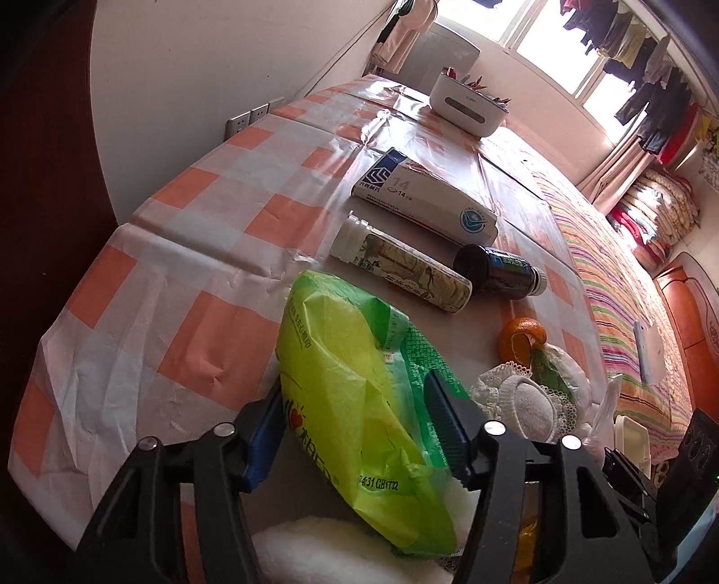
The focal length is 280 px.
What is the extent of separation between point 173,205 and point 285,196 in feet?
0.307

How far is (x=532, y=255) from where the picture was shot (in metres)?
0.325

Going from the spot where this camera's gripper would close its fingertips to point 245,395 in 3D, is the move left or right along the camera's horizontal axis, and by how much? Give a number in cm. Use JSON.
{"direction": "left", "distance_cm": 5.7}

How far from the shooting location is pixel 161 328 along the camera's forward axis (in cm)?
12.4

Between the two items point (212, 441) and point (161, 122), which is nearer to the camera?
point (212, 441)

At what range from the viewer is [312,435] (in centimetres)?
8.3

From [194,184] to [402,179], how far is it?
182mm

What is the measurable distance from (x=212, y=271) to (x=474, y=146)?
61.0 cm

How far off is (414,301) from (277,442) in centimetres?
14.1

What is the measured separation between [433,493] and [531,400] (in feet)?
0.311

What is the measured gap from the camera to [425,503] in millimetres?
83

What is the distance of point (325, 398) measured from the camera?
3.32 inches

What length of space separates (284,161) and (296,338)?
0.712 feet

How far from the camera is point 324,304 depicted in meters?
0.102

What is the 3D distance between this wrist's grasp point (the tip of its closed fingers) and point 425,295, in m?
0.085

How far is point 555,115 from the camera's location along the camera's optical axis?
1576mm

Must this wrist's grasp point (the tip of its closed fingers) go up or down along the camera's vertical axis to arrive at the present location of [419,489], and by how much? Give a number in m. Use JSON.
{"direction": "down", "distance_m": 0.034}

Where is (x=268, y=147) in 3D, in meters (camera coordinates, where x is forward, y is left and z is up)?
(0.246, 0.096, 0.167)

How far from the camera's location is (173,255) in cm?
14.8

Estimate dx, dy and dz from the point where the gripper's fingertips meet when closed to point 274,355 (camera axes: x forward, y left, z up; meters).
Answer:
(0.012, 0.045, 0.008)

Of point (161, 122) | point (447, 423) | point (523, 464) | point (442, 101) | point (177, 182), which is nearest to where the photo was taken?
point (523, 464)

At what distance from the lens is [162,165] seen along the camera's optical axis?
348mm

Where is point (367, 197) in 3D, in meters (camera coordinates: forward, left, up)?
(0.235, -0.007, 0.097)

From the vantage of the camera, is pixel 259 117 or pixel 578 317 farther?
pixel 259 117

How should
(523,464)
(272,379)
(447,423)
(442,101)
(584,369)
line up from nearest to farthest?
(523,464) < (447,423) < (272,379) < (584,369) < (442,101)

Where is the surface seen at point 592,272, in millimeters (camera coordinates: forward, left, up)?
(427, -495, 69)

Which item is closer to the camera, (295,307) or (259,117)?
(295,307)
